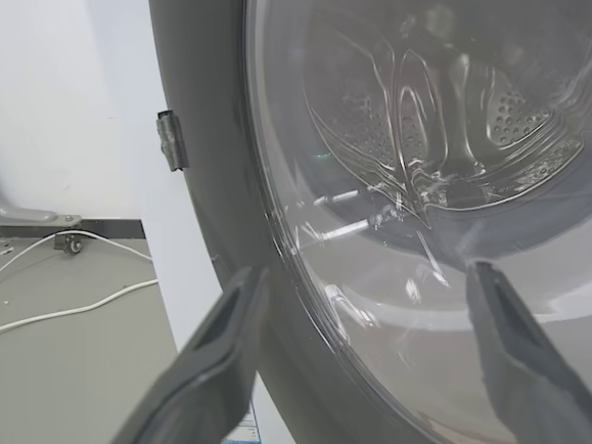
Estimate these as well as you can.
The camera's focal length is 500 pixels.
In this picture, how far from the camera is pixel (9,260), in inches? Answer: Around 48.6 inches.
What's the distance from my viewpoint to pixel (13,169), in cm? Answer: Close to 123.1 centimetres.
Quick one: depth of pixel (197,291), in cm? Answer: 53.2 centimetres or so.
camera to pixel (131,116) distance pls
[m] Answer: Close to 0.446 metres.
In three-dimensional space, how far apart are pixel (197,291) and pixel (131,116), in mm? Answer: approx 184 millimetres
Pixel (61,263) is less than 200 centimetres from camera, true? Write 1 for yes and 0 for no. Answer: 1
